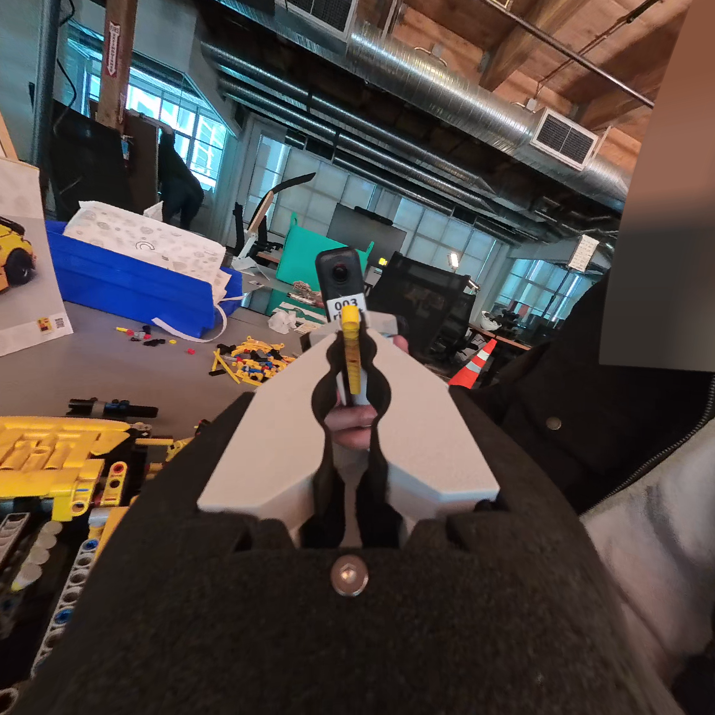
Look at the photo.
Q1. Please report the distance between the lens and the yellow beam at <353, 353>.
A1. 0.5 feet

Q2. Estimate depth: pixel <75, 541>.
A2. 0.5 feet

Q3. I'd like the distance from the camera to pixel <138, 44>.
A3. 13.2 feet

Q4. how far apart pixel <384, 326> and the yellow beam at <353, 353>
A4. 0.2 feet

Q5. Does pixel <714, 571> appear closer to the camera than pixel <508, 32> in this picture?
A5. yes

Q6. So how far away from us is pixel <631, 135> in this picture?
A6. 12.1 feet

Q7. ok so pixel <168, 156> and pixel <384, 326>, which one is further away from the camera in this shot
A7. pixel <168, 156>

